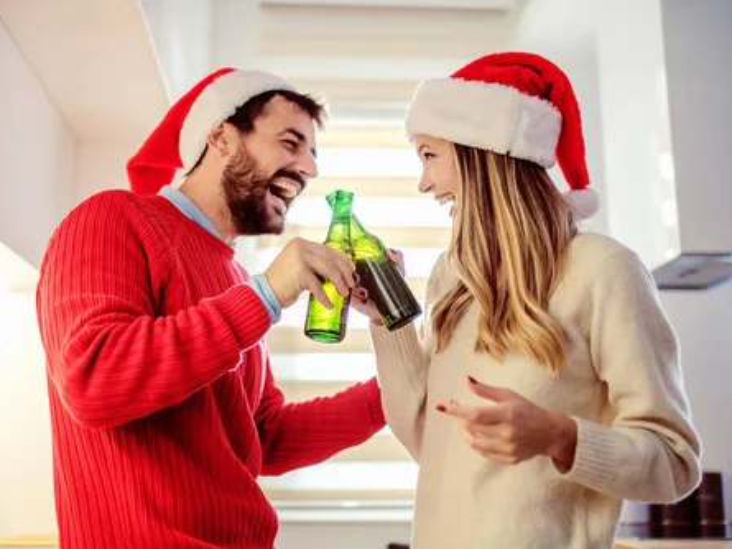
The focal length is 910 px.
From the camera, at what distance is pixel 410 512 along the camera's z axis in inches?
110

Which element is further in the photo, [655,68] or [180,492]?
[655,68]

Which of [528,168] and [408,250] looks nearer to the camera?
[528,168]

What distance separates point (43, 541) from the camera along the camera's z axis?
194 centimetres

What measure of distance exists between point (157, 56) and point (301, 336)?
1302mm

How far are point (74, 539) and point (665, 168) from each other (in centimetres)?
181

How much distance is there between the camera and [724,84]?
2397 millimetres

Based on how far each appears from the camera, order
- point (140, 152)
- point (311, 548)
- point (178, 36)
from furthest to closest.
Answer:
point (311, 548) → point (178, 36) → point (140, 152)

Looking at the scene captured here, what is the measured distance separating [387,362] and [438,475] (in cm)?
18

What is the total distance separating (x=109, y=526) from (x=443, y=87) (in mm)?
759

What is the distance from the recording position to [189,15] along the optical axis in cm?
238

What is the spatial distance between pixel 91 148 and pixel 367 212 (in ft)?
3.43

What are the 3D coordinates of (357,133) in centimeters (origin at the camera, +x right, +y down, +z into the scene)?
(-3, -47, 307)

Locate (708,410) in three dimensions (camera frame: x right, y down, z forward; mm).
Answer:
(994, 395, 2697)

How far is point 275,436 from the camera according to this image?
1.52m

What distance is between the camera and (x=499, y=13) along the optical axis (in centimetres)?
317

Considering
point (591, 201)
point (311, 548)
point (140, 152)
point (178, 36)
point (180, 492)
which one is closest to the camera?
point (180, 492)

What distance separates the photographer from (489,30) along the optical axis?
315cm

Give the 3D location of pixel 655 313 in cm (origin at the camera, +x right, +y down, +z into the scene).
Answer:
(34, 5, 110)

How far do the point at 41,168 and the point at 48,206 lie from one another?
0.11 m

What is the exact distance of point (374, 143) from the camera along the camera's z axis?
10.1ft

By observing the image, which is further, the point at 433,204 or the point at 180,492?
the point at 433,204

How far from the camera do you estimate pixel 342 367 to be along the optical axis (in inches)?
115
